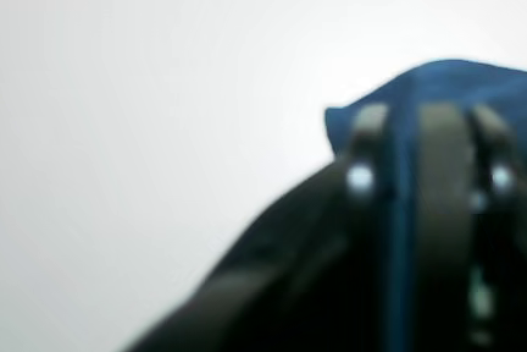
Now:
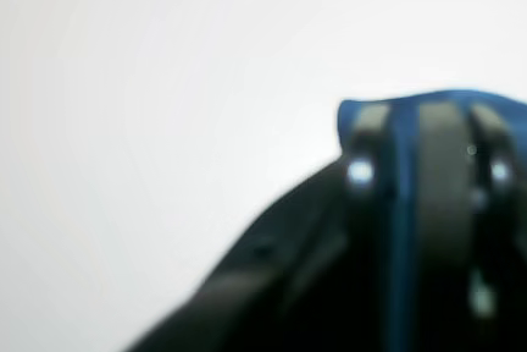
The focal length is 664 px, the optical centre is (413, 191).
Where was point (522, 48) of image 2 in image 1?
out of view
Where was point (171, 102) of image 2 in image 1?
out of view
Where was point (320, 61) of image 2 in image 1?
out of view
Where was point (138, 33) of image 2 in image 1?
out of view
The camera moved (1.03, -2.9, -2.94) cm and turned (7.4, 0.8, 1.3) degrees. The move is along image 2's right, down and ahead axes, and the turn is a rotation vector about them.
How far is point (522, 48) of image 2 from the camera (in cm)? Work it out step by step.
Same point in image 1: out of view, so can't triangulate
Depth by eye ≈ 29.6 cm
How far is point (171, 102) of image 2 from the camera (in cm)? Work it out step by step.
Same point in image 1: out of view, so can't triangulate
Depth by eye ≈ 28.3 cm
